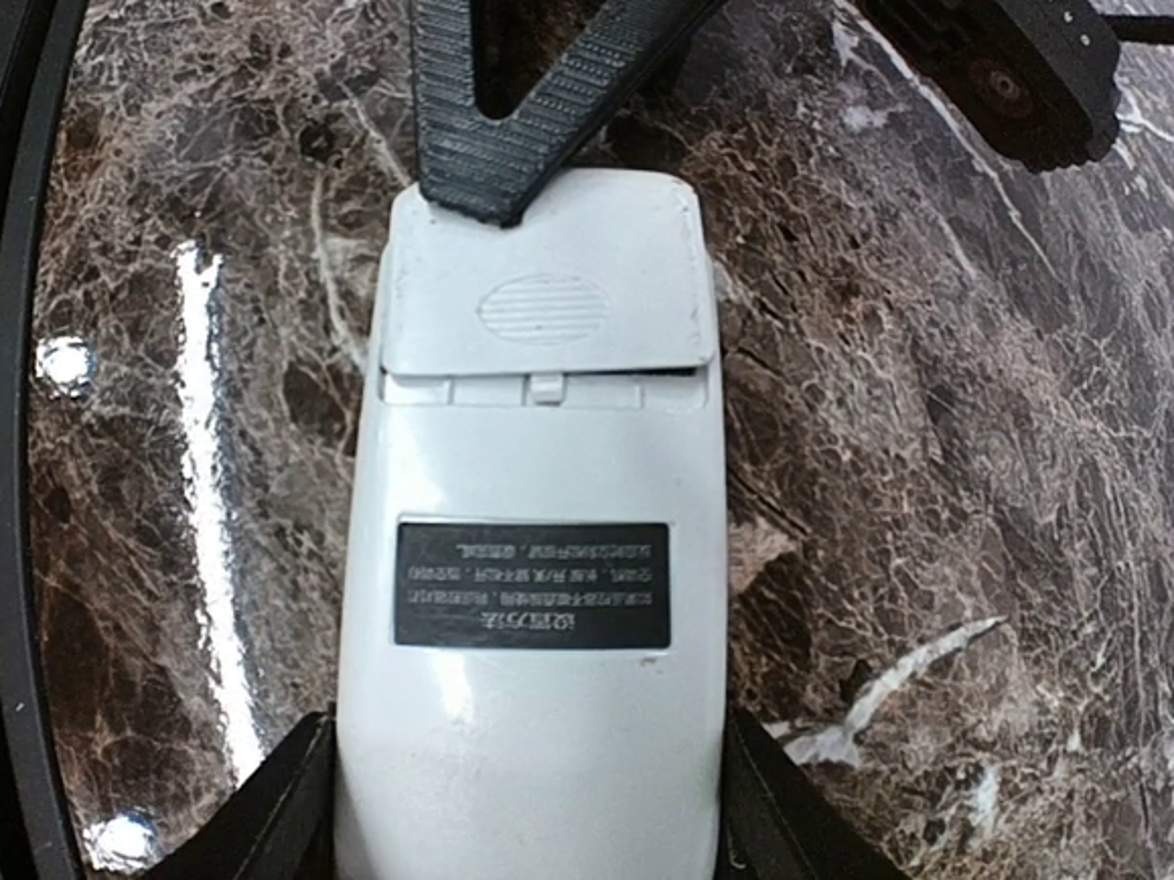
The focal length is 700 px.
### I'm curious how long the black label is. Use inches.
Roughly 1.4 inches at its longest.

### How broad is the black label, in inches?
0.6 inches

